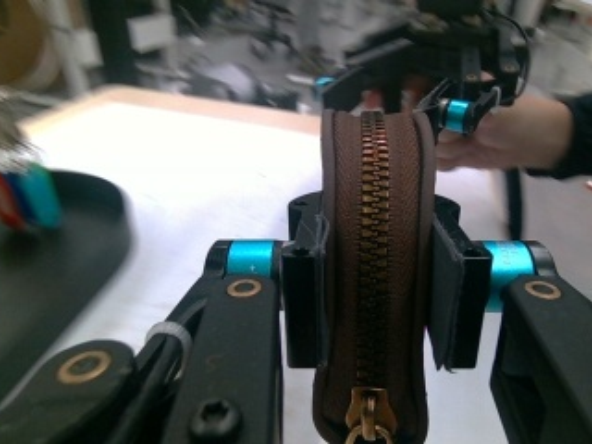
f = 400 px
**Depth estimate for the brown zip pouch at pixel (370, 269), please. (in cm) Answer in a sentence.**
From the lens, the brown zip pouch at pixel (370, 269) is about 9 centimetres away.

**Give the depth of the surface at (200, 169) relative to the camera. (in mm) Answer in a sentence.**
Seen from the camera, the surface at (200, 169) lies at a depth of 427 millimetres.

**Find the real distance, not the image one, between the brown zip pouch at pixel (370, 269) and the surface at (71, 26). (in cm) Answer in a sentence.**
The actual distance between the brown zip pouch at pixel (370, 269) and the surface at (71, 26) is close to 225 centimetres.

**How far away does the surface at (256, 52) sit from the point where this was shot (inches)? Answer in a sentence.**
From where the picture was taken, the surface at (256, 52) is about 128 inches away.

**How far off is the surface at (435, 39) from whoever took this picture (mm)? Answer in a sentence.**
Seen from the camera, the surface at (435, 39) lies at a depth of 252 millimetres.

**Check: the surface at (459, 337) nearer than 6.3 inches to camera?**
Yes

